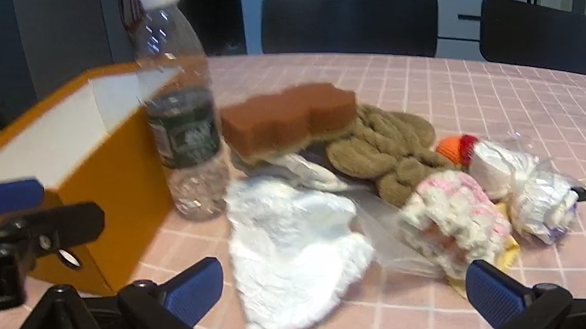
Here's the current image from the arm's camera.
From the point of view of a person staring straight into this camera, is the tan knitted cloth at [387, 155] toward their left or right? Left
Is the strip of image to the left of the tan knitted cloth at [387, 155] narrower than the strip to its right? No
